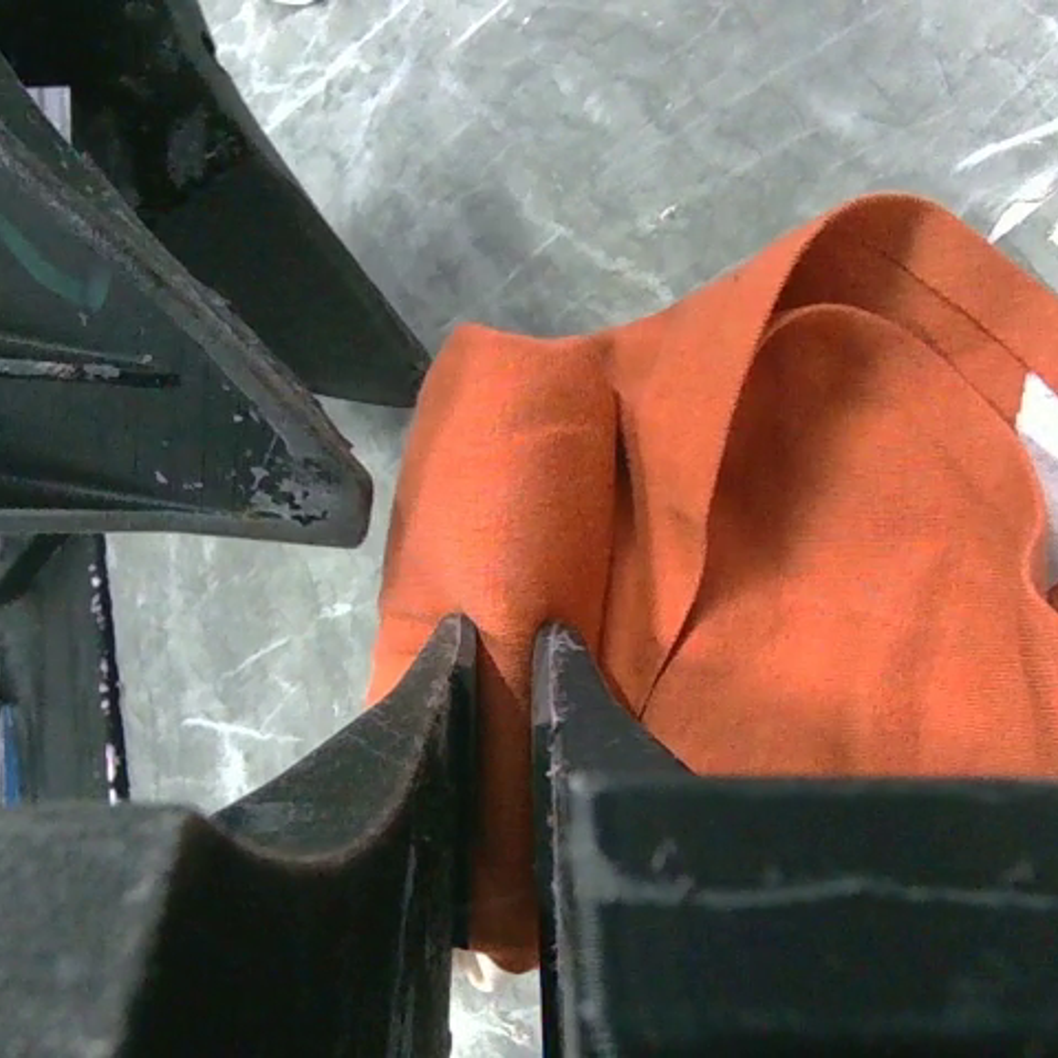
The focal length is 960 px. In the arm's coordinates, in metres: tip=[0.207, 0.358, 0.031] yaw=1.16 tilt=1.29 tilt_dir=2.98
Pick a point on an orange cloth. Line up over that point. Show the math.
Orange cloth: at (726, 483)
Where the gripper would land: (604, 662)
Offset right in the image ~ 0.032 m
Offset up in the image ~ 0.023 m
Image right, in the arm's axes = (cos(yaw), sin(yaw)) = (cos(1.16), sin(1.16)) = (0.399, 0.917)
Image up, in the arm's axes = (-sin(yaw), cos(yaw)) = (-0.917, 0.399)
Move = offset right * image right + offset up * image up = 0.032 * (0.399, 0.917) + 0.023 * (-0.917, 0.399) = (-0.008, 0.039) m
Target = tip + move = (0.207, 0.358) + (-0.008, 0.039) = (0.199, 0.397) m
Length of the move = sqrt((-0.008)**2 + 0.039**2) = 0.040 m
Lined up before moving (within 0.02 m)? 0.040 >= 0.02, so no
